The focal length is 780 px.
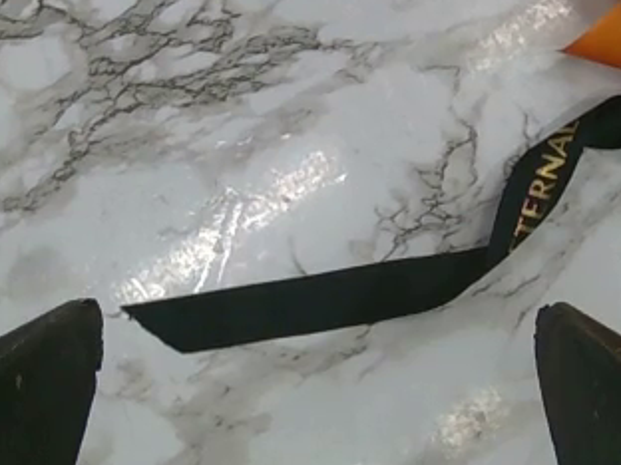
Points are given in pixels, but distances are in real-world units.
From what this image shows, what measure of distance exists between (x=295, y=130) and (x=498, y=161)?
0.088 meters

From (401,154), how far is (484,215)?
0.146ft

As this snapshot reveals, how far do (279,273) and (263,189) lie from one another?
0.037 meters

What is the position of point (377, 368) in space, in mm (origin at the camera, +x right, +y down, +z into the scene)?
(29, 59, 336)

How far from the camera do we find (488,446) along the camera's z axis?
333 millimetres

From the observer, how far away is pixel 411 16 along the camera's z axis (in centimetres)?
33.2

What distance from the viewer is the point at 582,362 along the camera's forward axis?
120mm

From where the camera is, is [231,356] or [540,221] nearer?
[540,221]

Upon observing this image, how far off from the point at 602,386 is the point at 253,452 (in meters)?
0.251

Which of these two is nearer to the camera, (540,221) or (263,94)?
(540,221)

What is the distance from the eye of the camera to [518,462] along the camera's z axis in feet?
1.090

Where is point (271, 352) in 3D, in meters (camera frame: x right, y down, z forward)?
(-0.016, 0.052, 0.339)

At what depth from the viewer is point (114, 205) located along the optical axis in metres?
0.343

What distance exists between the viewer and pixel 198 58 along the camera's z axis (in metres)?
0.339

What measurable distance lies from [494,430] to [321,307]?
0.300 feet

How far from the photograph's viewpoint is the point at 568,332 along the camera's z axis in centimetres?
12.6

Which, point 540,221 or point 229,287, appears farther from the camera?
point 229,287

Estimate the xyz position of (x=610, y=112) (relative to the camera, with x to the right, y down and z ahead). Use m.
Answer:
(0.123, -0.049, 0.313)

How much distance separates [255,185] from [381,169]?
5.4 cm

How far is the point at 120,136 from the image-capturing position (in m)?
0.342

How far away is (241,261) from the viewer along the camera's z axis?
339 millimetres
